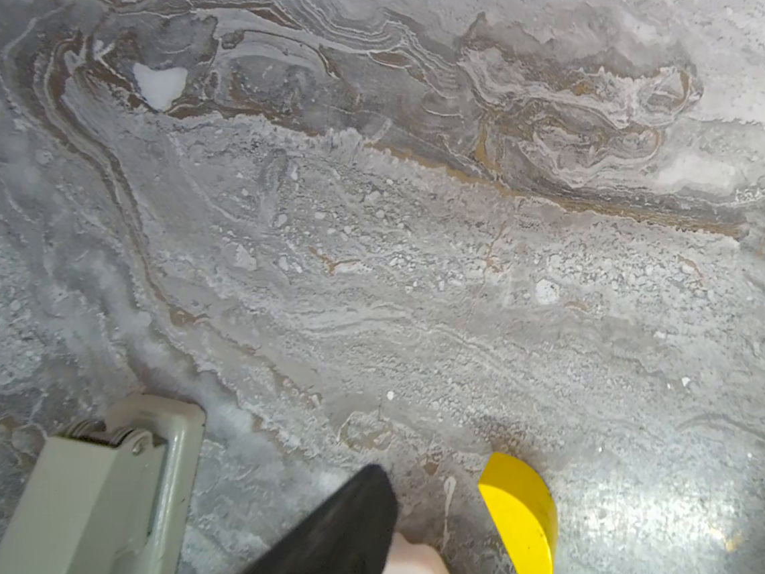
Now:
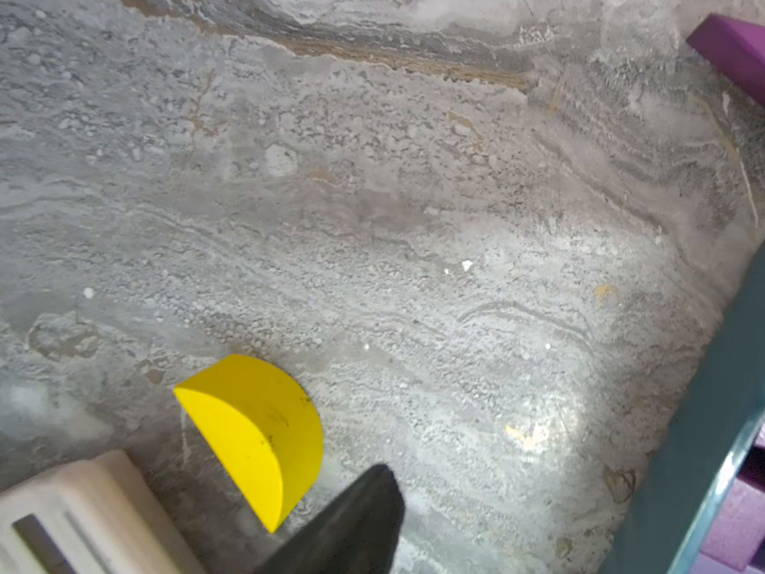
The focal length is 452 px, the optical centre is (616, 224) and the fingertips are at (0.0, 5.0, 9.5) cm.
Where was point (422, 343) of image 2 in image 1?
[645, 448]
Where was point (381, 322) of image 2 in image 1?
[613, 428]
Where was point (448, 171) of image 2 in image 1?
[675, 302]
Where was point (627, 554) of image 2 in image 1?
out of view
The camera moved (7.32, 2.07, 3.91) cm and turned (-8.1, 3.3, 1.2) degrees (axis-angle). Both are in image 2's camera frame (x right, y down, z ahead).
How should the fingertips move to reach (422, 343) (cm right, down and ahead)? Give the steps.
Same point in image 1: (645, 448)
Lens distortion: small
With the camera's turn undone = (645, 448) rotated by (8.1, -3.3, -1.2) degrees = (622, 372)
Disparity in x = 622 - 422 = 200 px
Pixels from centre = 622 - 616 = 6 px
Depth = (focal length × move right - pixels from centre × move ahead) / disparity = (452 × 7.32 - 6 × 3.91) / 200 = (3308.64 - 23.46) / 200 = 3285.18 / 200 = 16.4 cm
Right of the camera ≈ -7.0 cm
Down from the camera ≈ 4.0 cm
Offset = (right, down, depth) - fingertips = (-7.0, 4.0, 16.4) - (0.0, 5.0, 9.5) = (-7.0, -1.0, 6.9) cm
Would closing now pinch that exact spot? no
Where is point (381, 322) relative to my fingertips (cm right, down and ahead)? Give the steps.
Same point in image 1: (613, 428)
Lens distortion: small
With the camera's turn undone = (613, 428) rotated by (8.1, -3.3, -1.2) degrees = (591, 356)
Disparity in x = 591 - 381 = 210 px
Pixels from centre = 591 - 616 = -25 px
Depth = (focal length × move right - pixels from centre × move ahead) / disparity = (452 × 7.32 - (-25) × 3.91) / 210 = (3308.64 - (-97.75)) / 210 = 3406.39 / 210 = 16.2 cm
Right of the camera ≈ -8.4 cm
Down from the camera ≈ 3.3 cm
Offset = (right, down, depth) - fingertips = (-8.4, 3.3, 16.2) - (0.0, 5.0, 9.5) = (-8.4, -1.7, 6.7) cm
Would closing now pinch that exact spot? no
